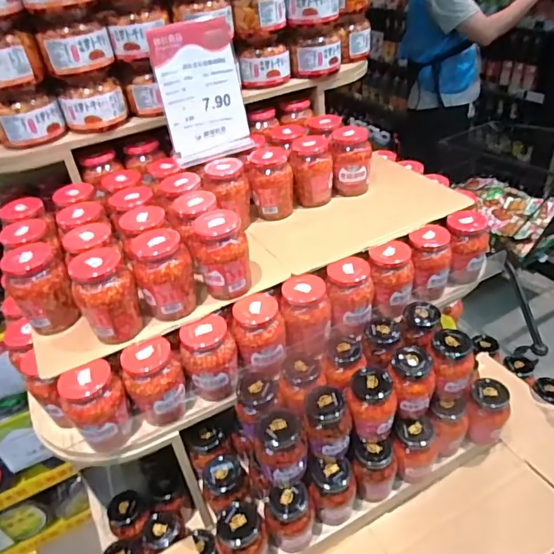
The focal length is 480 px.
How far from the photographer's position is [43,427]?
721 mm

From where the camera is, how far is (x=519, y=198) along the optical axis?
203.2 centimetres

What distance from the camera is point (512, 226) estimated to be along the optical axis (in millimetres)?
1944

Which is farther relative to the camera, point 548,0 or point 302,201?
point 548,0

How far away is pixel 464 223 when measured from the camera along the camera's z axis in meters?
0.855

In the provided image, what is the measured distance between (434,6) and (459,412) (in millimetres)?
1847

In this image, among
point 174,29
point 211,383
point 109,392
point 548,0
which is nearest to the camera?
point 109,392

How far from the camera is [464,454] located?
31.98 inches

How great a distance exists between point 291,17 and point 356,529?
90.9 centimetres

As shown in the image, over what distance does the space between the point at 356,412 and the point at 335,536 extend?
234mm

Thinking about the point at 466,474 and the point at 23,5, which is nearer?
the point at 23,5

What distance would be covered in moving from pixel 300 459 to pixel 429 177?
0.647 meters

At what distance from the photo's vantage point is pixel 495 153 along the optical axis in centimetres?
247.7

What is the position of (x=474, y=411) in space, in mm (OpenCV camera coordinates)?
(319, 217, 770)

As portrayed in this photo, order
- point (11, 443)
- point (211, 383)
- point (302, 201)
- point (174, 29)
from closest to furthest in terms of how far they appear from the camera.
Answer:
point (211, 383), point (174, 29), point (302, 201), point (11, 443)

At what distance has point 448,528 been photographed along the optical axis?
29.40 inches

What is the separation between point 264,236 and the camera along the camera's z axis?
870 mm

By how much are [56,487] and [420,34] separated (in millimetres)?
2320

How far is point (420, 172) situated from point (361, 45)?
0.974ft

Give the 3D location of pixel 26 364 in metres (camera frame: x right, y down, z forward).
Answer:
(-0.358, 0.125, 0.680)

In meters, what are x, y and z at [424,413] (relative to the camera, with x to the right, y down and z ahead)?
(0.228, 0.210, 0.736)

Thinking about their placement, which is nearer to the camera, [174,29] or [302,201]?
[174,29]

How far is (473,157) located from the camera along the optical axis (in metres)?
2.495
